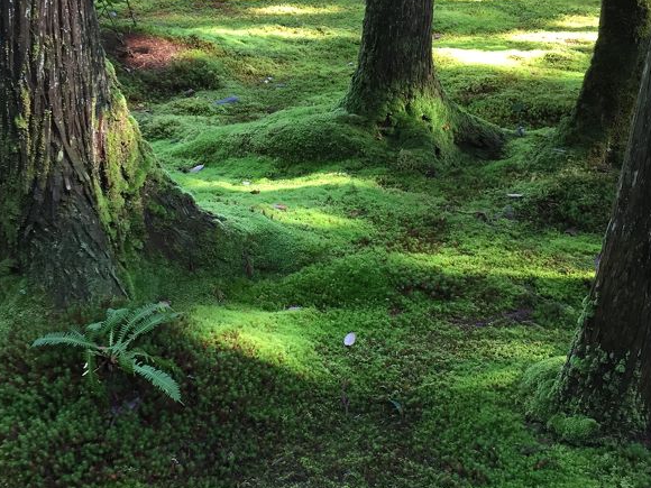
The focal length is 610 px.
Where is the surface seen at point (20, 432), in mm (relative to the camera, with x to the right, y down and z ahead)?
(-1318, 816, 2623)

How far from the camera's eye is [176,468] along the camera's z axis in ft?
8.93

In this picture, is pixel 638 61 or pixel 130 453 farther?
pixel 638 61

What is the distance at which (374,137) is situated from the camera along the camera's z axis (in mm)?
6646

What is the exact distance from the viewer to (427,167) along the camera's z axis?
6445 mm

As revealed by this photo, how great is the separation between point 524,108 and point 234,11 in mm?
8116

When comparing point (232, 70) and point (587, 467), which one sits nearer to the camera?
point (587, 467)

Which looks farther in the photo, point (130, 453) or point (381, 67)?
point (381, 67)

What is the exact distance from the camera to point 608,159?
6.27 m

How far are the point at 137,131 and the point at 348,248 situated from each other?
5.93ft

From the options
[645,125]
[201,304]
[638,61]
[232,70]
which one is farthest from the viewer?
[232,70]

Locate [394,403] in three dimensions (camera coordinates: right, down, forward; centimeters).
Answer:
(37, 85, 324)

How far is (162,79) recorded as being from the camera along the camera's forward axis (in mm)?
10046

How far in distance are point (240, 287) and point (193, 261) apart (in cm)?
36

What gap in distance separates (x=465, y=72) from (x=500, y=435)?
27.4 feet

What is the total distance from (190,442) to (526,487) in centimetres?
154

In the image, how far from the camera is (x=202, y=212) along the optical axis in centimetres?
409

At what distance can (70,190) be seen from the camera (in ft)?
10.3

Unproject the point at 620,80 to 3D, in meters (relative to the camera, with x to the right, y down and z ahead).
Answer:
(2.92, -1.62, 6.05)

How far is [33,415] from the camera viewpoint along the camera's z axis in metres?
2.69

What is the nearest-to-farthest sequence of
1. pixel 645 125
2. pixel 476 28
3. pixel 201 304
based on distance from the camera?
1. pixel 645 125
2. pixel 201 304
3. pixel 476 28

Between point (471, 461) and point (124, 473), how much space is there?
1.58 metres

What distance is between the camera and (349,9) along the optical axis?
14.9m
